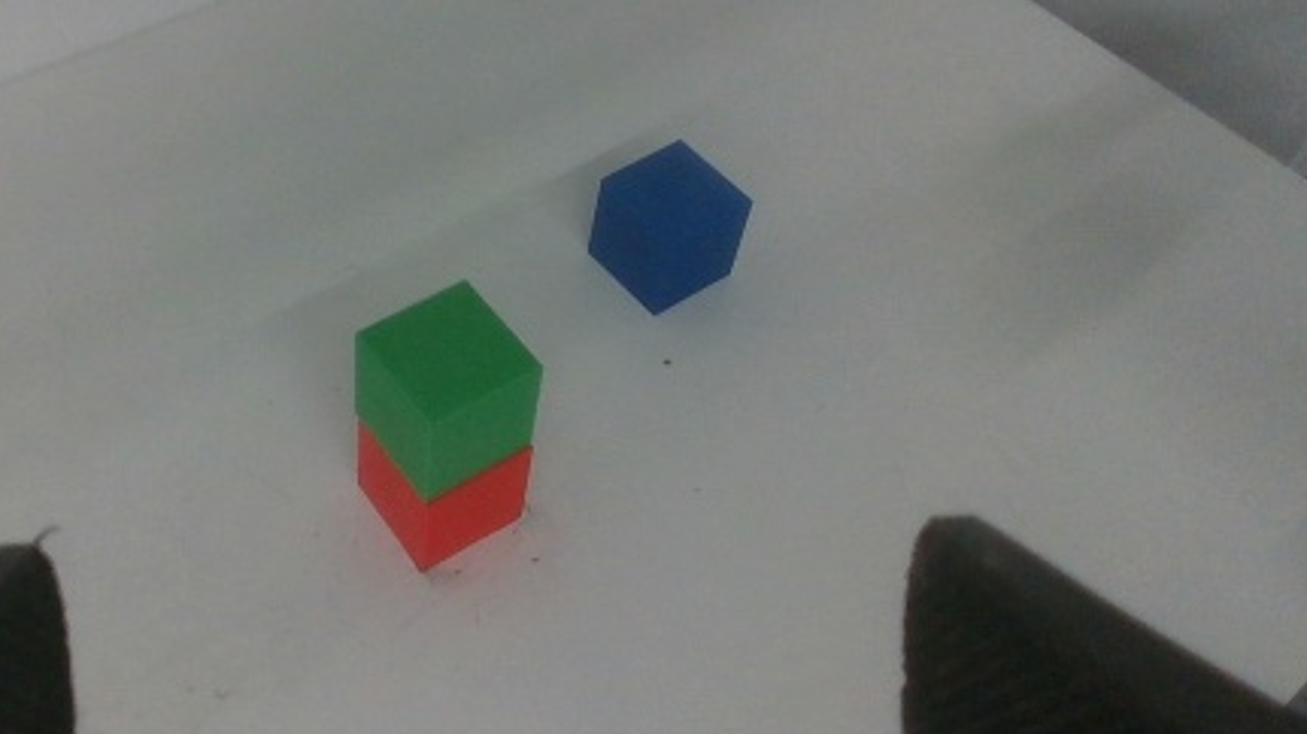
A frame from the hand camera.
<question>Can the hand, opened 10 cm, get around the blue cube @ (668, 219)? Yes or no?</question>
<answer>yes</answer>
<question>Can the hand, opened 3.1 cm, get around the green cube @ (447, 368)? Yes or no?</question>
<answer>no</answer>
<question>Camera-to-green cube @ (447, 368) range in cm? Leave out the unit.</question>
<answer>48.8</answer>
